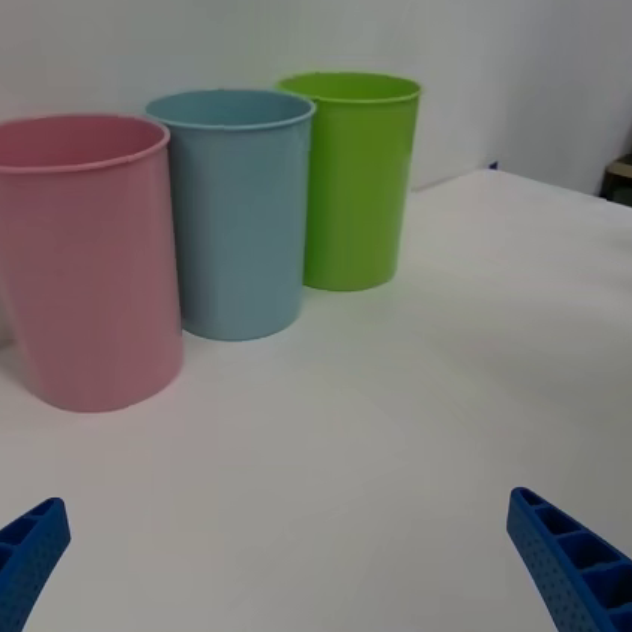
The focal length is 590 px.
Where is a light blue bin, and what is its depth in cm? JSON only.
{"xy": [239, 181], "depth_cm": 53.0}
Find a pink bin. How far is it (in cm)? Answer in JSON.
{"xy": [79, 238], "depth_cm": 43.7}
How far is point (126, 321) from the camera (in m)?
0.494
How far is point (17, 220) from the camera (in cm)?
42.4
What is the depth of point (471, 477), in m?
0.472
